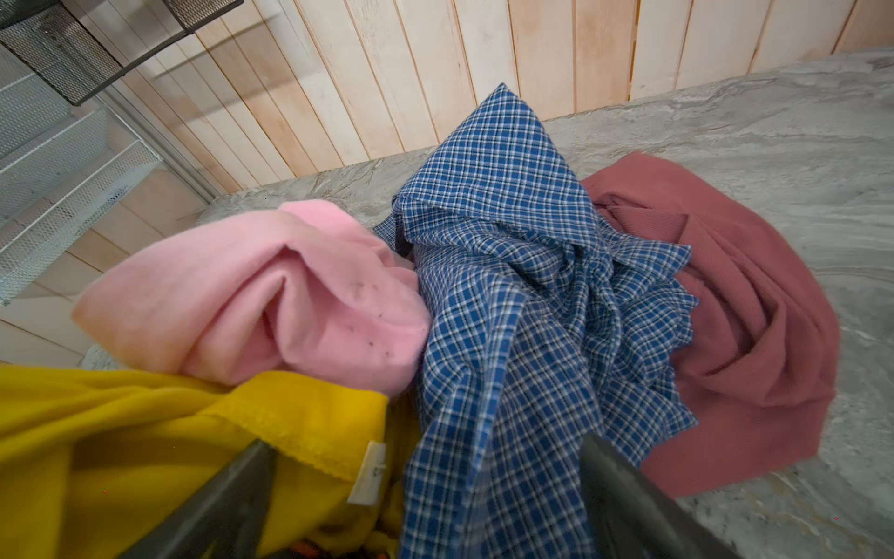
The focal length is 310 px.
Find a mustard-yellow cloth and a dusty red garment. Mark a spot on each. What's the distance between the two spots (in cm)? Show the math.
Mustard-yellow cloth: pixel (181, 422), depth ≈ 7.9 cm
Dusty red garment: pixel (759, 364), depth ≈ 16.9 cm
Gap in the image plane ≈ 24.3 cm
Depth gap = 16.9 - 7.9 = 9.0 cm
Total distance = √(gap in the image plane² + depth gap²) = √(24.3² + 9.0²) = 25.9 cm
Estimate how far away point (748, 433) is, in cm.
17.5
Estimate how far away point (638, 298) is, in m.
0.186
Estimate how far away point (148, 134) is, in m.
0.683
